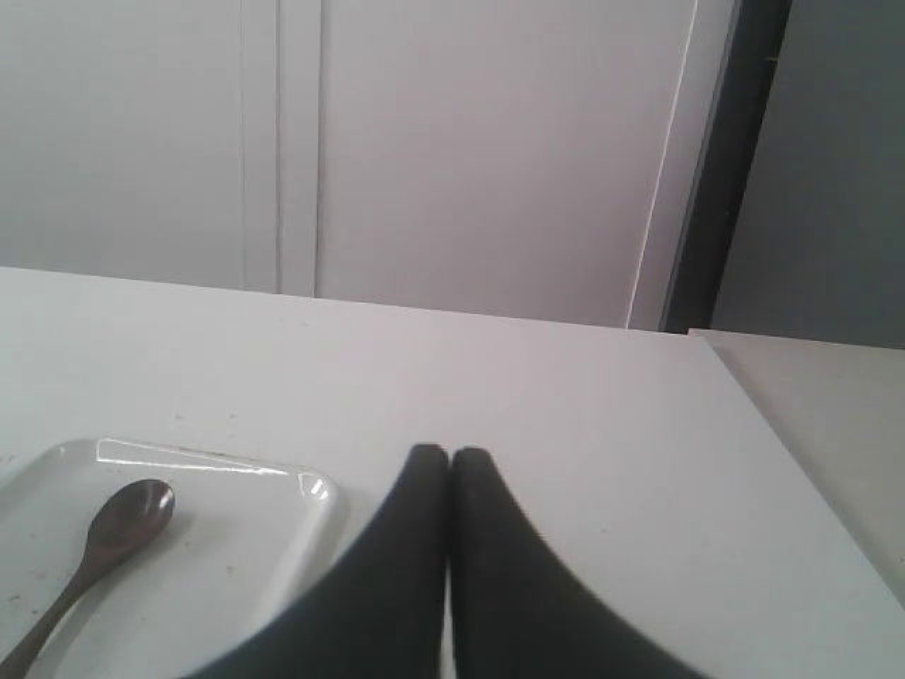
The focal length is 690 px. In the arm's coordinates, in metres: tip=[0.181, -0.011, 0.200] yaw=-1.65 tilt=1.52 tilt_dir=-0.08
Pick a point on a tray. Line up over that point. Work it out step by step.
Tray: at (306, 488)
Going straight down, the gripper lands: below the picture
Offset right in the picture ≈ -0.081 m
Offset up in the picture ≈ 0.273 m
Picture right, in the arm's axes = (cos(yaw), sin(yaw)) = (cos(-1.65), sin(-1.65)) = (-0.079, -0.997)
Picture up, in the arm's axes = (-sin(yaw), cos(yaw)) = (0.997, -0.079)
Move = offset right × picture right + offset up × picture up = -0.081 × (-0.079, -0.997) + 0.273 × (0.997, -0.079) = (0.279, 0.059) m
New position = tip + move = (0.181, -0.011) + (0.279, 0.059) = (0.460, 0.048) m
Distance to move = √(0.279² + 0.059²) = 0.285 m
Lined up before the move (within 0.02 m)? 0.285 ≥ 0.02, so no
